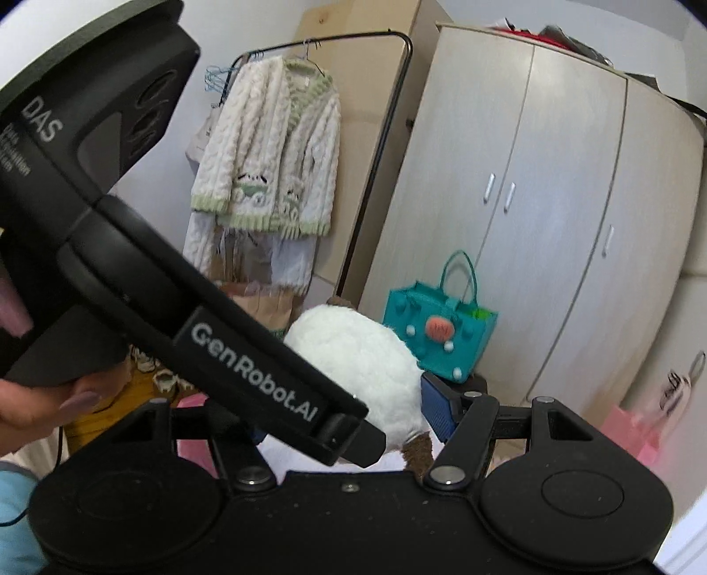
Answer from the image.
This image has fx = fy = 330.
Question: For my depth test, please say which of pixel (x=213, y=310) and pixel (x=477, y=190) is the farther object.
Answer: pixel (x=477, y=190)

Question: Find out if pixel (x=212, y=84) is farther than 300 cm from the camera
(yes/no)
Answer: no

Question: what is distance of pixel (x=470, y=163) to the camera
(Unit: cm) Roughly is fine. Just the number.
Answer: 96

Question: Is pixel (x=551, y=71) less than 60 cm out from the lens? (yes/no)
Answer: no

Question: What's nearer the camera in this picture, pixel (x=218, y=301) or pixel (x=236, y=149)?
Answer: pixel (x=218, y=301)

